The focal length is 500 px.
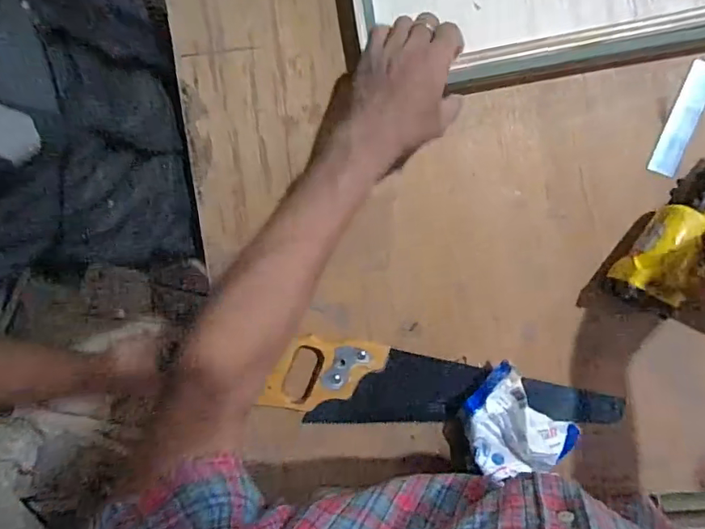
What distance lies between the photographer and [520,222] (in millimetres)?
540

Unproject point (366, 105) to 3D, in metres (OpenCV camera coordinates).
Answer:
(0.012, -0.132, 0.414)

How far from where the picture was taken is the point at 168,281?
62.4 centimetres

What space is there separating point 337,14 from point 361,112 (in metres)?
0.17

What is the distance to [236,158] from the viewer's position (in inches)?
21.47

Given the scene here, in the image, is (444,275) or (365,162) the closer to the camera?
(365,162)

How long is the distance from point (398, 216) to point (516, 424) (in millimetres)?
255

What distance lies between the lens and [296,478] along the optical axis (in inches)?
23.83

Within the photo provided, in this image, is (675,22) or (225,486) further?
(675,22)

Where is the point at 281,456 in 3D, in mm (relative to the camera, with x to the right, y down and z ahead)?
(-84, 230, 597)

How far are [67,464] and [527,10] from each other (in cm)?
67.4

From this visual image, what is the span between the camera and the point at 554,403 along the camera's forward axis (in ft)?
1.81

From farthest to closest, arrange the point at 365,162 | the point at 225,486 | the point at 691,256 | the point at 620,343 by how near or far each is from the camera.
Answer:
1. the point at 620,343
2. the point at 691,256
3. the point at 365,162
4. the point at 225,486

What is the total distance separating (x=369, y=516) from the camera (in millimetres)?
346

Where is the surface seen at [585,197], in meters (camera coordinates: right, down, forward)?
(0.250, -0.072, 0.527)

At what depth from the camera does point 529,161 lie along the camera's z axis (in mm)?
529

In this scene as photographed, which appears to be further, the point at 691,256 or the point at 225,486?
the point at 691,256

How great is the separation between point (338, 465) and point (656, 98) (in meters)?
0.54

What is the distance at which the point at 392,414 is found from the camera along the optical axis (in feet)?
1.88

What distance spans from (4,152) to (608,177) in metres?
0.54

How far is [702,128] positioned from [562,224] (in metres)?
0.17

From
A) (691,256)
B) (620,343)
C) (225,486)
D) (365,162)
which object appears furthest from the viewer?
(620,343)

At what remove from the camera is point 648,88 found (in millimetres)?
506
